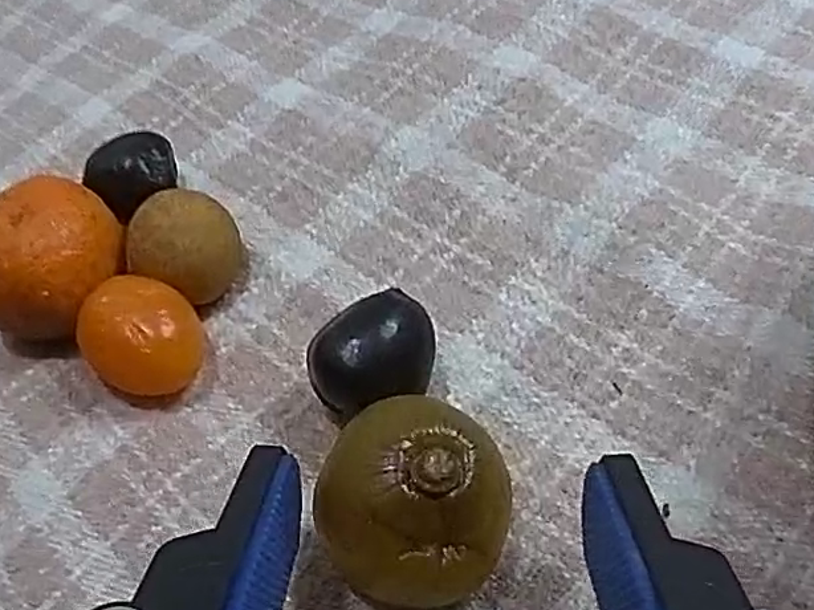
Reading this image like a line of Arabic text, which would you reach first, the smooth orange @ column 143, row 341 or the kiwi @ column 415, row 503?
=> the kiwi
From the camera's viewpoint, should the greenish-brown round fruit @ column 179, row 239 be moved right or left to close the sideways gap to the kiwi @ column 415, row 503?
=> right
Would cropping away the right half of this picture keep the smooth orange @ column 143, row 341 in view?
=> yes
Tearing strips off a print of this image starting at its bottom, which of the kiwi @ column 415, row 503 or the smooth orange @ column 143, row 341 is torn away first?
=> the kiwi
